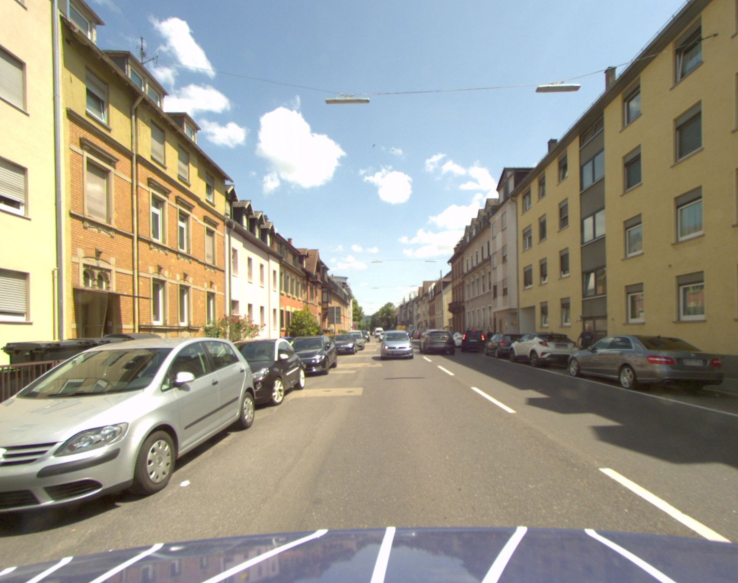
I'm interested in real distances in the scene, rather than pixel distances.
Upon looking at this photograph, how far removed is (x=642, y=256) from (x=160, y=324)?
19618 mm

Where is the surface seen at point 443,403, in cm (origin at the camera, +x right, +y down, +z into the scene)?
(173, 259, 864)

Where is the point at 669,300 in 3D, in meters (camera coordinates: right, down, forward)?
(10.87, 0.33, 13.40)

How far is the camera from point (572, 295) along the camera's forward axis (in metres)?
20.6

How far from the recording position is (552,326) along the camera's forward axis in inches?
904

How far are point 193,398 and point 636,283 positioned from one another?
16.8 m

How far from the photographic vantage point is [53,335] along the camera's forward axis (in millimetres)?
11233

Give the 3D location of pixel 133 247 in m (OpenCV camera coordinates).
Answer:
(-8.46, -1.50, 14.84)

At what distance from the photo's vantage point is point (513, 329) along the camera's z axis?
31.2 metres

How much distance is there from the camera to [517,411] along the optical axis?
7.54m

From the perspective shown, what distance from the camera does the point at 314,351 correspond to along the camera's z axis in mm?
15038

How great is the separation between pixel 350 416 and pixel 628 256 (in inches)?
581

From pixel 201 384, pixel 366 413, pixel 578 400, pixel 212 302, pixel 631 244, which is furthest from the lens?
pixel 212 302

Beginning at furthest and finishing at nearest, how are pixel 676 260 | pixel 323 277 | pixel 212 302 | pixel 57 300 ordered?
pixel 323 277 → pixel 212 302 → pixel 676 260 → pixel 57 300

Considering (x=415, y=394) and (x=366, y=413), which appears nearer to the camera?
(x=366, y=413)

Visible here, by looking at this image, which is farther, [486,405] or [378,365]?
[378,365]

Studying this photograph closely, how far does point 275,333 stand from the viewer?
1225 inches

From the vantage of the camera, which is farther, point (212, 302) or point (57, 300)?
point (212, 302)

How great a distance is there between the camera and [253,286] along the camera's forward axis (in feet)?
89.4

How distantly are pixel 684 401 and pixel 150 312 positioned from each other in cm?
1759

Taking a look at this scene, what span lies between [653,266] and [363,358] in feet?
49.8

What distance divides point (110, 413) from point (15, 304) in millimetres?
9244

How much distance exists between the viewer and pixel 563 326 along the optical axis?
2175 cm
